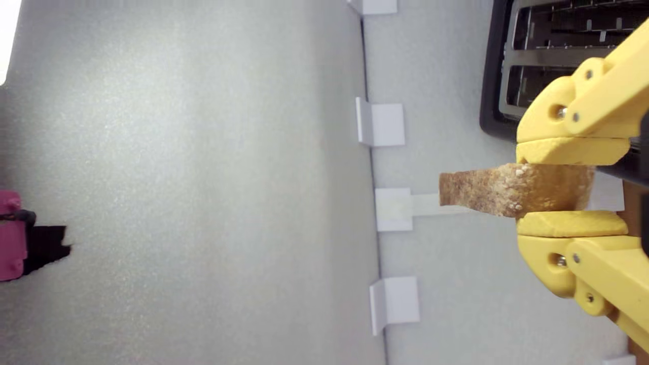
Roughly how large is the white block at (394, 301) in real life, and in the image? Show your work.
Physical size ≈ 7.4 cm
Edges: (392, 278), (396, 323)
Size in the image = √((396 - 392)² + (323 - 278)²) = 45 px
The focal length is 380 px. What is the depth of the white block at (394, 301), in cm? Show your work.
Distance from the camera = focal length · physical size / size in the image = 380 · 7.4 / 45 = 62.5 cm
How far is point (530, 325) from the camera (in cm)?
66.2
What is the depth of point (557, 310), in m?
0.671
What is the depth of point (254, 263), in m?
0.408
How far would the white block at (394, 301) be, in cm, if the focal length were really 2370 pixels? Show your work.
Distance from the camera = focal length · physical size / size in the image = 2370 · 7.4 / 45 = 389.7 cm
